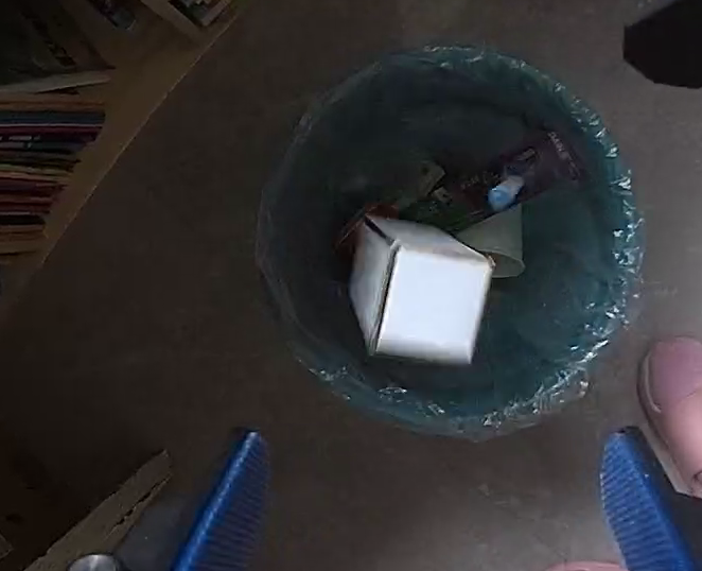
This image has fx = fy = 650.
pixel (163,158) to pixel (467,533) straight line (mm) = 525
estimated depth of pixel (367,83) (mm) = 397
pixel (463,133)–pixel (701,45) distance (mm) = 432
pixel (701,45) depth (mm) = 84
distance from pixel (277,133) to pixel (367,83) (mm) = 293
